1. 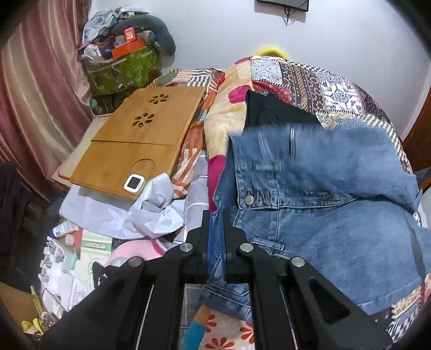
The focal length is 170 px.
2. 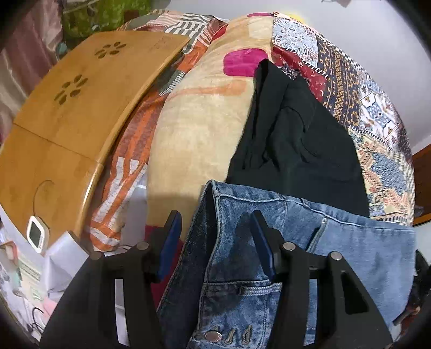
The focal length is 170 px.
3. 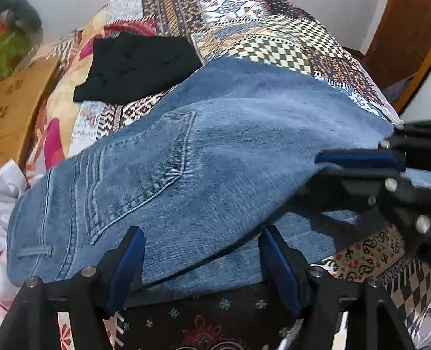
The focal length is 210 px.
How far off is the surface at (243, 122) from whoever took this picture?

16 cm or so.

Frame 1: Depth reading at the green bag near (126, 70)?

Approximately 93 cm.

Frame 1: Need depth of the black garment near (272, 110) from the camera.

Close to 44 cm.

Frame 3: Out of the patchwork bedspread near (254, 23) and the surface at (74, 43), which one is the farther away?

The surface at (74, 43), it's more distant.

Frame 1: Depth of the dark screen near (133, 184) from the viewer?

33 cm or so.

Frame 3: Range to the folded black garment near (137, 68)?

Around 40 cm.

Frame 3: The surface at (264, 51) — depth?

Maybe 33 cm.

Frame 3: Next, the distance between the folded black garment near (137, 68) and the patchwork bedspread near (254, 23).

My estimate is 30 cm.

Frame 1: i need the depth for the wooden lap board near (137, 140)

Maybe 43 cm.

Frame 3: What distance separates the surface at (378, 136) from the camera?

Depth: 22 cm.

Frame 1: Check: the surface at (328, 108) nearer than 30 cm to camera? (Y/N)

N

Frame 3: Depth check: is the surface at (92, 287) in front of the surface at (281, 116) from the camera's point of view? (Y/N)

Y

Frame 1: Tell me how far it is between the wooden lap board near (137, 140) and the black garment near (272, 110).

That's roughly 40 cm.

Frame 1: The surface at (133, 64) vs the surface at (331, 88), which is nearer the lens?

The surface at (331, 88), it seems.

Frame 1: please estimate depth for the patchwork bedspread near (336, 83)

It's roughly 52 cm from the lens.

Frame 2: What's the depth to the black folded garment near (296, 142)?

Roughly 20 cm.

